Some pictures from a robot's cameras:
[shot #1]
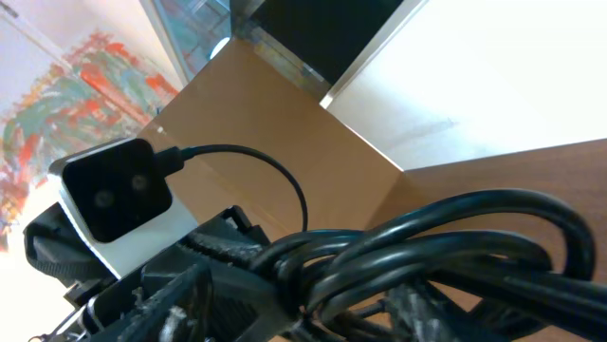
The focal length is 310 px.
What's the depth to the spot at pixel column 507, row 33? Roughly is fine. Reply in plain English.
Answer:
About 18 inches from the camera.
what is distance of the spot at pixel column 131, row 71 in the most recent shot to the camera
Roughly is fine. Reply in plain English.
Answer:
Roughly 99 inches from the viewpoint.
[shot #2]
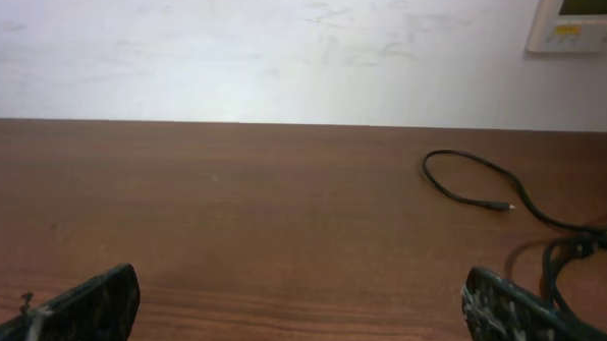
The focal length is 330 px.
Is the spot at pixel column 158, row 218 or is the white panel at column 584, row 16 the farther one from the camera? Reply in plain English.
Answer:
That's the white panel at column 584, row 16.
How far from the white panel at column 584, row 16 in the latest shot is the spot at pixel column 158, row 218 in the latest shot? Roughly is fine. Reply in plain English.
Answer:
Looks like 27 inches.
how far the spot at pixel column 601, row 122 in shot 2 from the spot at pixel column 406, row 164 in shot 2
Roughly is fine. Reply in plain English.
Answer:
About 16 inches.
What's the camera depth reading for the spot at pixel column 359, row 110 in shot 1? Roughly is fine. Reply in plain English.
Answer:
About 37 inches.
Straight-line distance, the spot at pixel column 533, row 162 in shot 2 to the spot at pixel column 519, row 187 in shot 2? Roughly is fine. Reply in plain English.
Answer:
Estimated: 4 inches.
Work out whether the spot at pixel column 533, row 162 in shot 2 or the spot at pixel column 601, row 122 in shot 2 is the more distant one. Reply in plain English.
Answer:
the spot at pixel column 601, row 122 in shot 2
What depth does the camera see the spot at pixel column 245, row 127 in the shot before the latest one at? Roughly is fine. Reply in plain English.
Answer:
Approximately 41 inches.
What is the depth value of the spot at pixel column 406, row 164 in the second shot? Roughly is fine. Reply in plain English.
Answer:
The depth is 20 inches.
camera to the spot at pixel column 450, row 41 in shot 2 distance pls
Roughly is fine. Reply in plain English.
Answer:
Somewhere near 21 inches.
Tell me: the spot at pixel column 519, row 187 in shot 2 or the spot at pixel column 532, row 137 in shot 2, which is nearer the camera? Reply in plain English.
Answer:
It looks like the spot at pixel column 519, row 187 in shot 2 is nearer.
